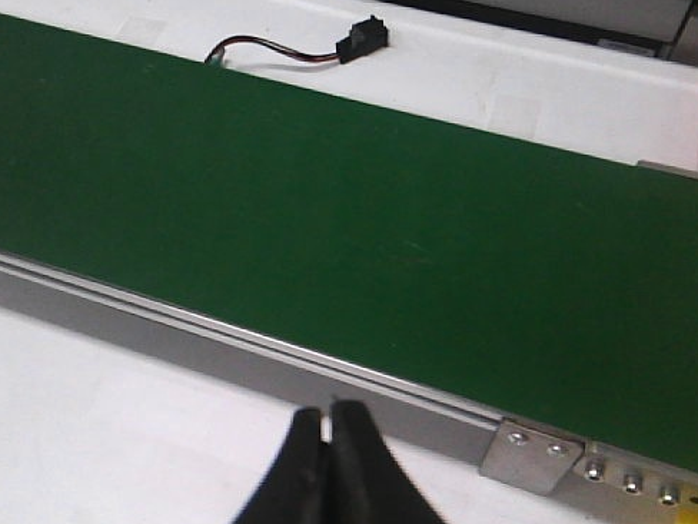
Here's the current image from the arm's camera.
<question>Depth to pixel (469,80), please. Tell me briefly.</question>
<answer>Maybe 19.3 inches.</answer>
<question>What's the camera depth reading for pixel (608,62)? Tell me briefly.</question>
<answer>Approximately 19.6 inches.</answer>
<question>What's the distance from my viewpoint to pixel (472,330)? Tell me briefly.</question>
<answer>About 12.2 inches.</answer>
